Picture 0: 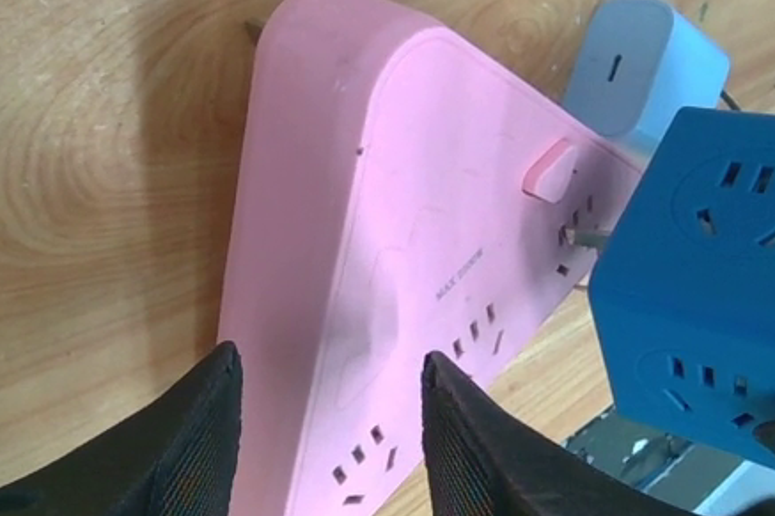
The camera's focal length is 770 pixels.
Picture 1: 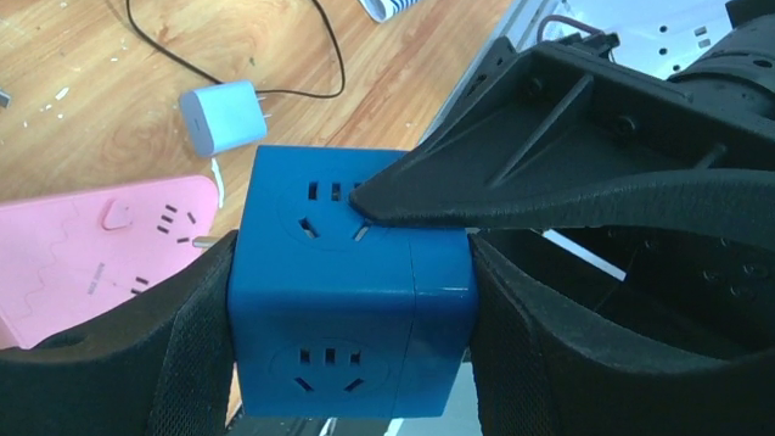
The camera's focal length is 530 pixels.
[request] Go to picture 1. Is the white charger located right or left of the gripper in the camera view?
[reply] left
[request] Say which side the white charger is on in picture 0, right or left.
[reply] right
